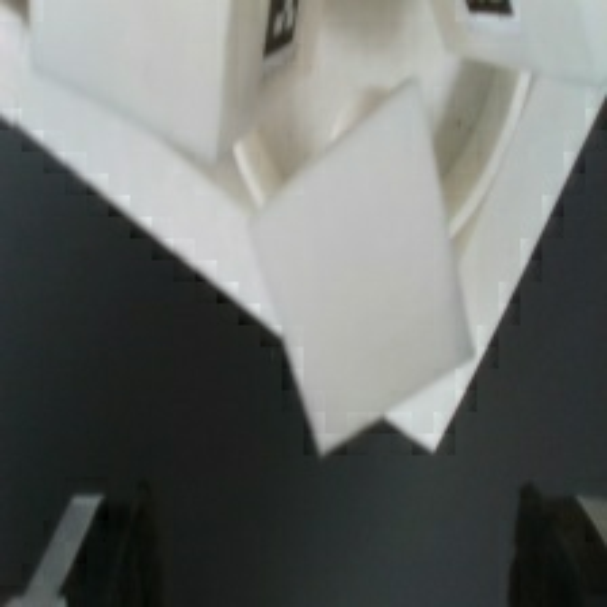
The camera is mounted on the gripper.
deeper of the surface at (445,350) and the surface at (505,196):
surface at (505,196)
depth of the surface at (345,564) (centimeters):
23.9
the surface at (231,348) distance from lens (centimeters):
20.5
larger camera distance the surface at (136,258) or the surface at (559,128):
surface at (136,258)
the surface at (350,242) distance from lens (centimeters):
8.4
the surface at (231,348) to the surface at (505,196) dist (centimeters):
12.4
